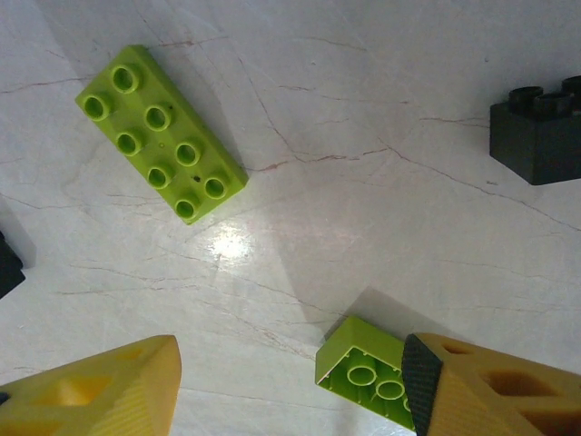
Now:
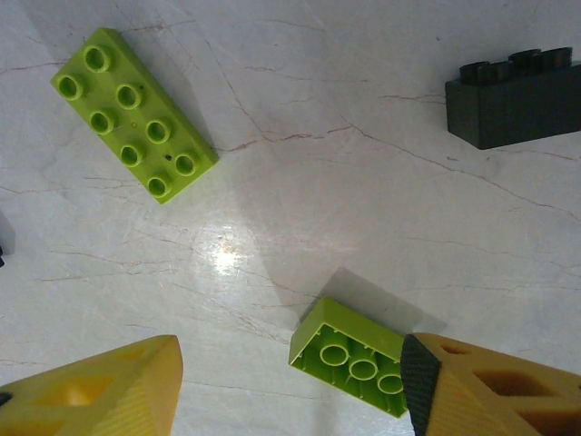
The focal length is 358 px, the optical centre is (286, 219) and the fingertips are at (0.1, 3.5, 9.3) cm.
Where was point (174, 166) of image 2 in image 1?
[203, 188]
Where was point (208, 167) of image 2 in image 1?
[238, 190]
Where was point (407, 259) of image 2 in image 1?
[437, 280]
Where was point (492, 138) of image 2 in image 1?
[546, 175]
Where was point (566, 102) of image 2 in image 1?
out of view
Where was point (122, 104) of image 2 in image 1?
[150, 126]
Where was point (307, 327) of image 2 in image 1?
[334, 347]
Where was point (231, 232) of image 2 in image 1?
[257, 250]
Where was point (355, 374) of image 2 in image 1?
[381, 394]
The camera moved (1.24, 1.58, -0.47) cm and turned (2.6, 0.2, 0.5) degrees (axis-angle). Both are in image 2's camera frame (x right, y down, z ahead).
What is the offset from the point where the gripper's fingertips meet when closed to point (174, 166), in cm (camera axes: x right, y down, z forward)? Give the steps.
Same point in image 1: (203, 188)
Lens distortion: small
Without the rotation = (203, 188) rotated by (-2.6, -0.2, -0.5) degrees = (202, 205)
Shift in y = 205 - 166 = 39 px
Pixels from centre = 205 - 219 = -14 px
Depth = (focal length * move down - pixels from centre * move ahead) / shift = (358 * 1.58 - (-14) * (-0.47)) / 39 = (565.64 - 6.58) / 39 = 559.06 / 39 = 14.3 cm
Right of the camera = (x - centre x) * depth / focal length = (174 - 286) * 14.3 / 358 = -4.5 cm
Down from the camera = (y - centre y) * depth / focal length = (166 - 219) * 14.3 / 358 = -2.1 cm
Offset = (right, down, depth) - fingertips = (-4.5, -2.1, 14.3) - (0.1, 3.5, 9.3) = (-4.6, -5.6, 5.0) cm
Between the fingers? no
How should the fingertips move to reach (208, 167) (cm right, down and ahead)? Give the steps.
Same point in image 1: (238, 190)
Lens distortion: small
Without the rotation = (238, 190) rotated by (-2.6, -0.2, -0.5) degrees = (237, 207)
Shift in y = 207 - 167 = 40 px
Pixels from centre = 207 - 219 = -12 px
Depth = (focal length * move down - pixels from centre * move ahead) / shift = (358 * 1.58 - (-12) * (-0.47)) / 40 = (565.64 - 5.64) / 40 = 560 / 40 = 14.0 cm
Right of the camera = (x - centre x) * depth / focal length = (208 - 286) * 14.0 / 358 = -3.1 cm
Down from the camera = (y - centre y) * depth / focal length = (167 - 219) * 14.0 / 358 = -2.0 cm
Offset = (right, down, depth) - fingertips = (-3.1, -2.0, 14.0) - (0.1, 3.5, 9.3) = (-3.2, -5.5, 4.7) cm
Between the fingers? no
